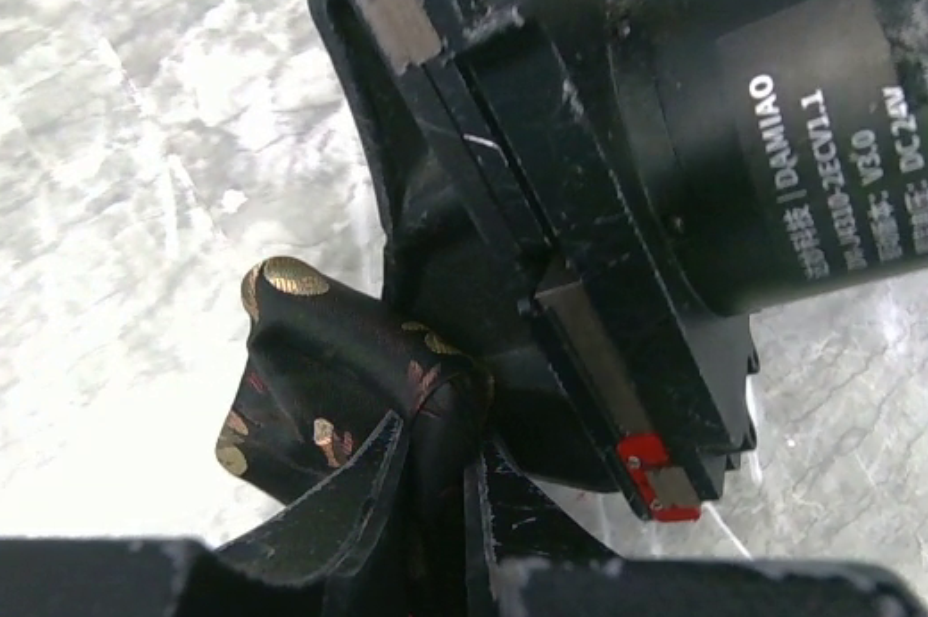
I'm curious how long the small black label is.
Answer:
1.3 inches
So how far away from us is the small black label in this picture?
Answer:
3.2 inches
